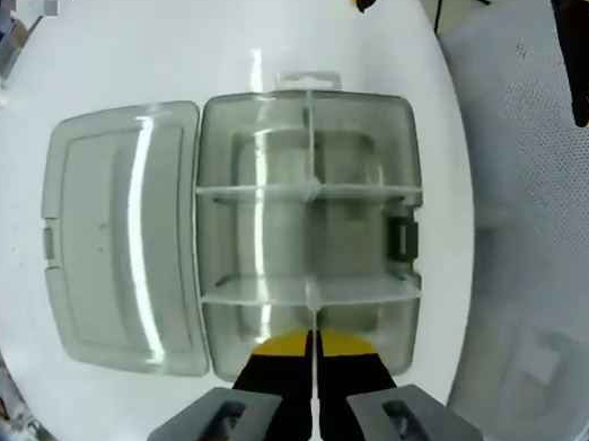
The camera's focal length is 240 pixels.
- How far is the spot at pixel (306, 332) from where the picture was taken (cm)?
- 10.3 cm.
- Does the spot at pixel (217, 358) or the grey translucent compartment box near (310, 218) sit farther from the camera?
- The grey translucent compartment box near (310, 218).
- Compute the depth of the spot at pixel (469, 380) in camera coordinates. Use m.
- 0.152 m.
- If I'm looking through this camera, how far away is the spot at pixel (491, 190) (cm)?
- 16.4 cm.
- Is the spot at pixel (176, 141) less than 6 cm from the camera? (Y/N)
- N.
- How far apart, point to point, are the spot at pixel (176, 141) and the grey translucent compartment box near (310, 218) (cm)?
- 10.0 cm.
